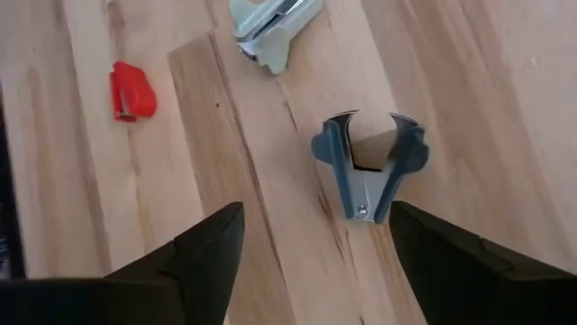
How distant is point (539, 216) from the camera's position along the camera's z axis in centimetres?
13.3

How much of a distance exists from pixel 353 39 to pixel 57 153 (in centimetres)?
25.4

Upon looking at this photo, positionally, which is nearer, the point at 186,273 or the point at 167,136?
the point at 186,273

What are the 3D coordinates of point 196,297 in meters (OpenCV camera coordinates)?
(-0.022, 0.030, 0.066)

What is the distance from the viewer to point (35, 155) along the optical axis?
0.826 ft

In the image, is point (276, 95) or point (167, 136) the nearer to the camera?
point (276, 95)

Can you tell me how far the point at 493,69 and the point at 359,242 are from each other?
11.0 centimetres

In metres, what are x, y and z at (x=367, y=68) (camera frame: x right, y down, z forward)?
(0.040, -0.052, 0.162)

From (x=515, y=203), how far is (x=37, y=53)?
372 millimetres

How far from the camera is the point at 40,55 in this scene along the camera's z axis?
0.837 ft

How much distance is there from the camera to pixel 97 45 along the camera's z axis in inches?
9.14

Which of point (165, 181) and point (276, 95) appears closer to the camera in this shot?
point (276, 95)

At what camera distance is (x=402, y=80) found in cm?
15.5

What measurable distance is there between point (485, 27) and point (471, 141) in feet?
0.186

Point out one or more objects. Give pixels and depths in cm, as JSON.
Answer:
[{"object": "small red stapler", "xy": [131, 90], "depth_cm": 19.7}, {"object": "blue-grey staple remover", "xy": [364, 191], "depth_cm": 14.7}, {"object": "pale staple remover", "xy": [270, 26], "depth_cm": 15.5}]

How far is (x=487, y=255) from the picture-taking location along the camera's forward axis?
2.59 inches

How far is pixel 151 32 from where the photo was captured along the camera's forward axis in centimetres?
21.5

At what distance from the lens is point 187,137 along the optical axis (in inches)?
7.87
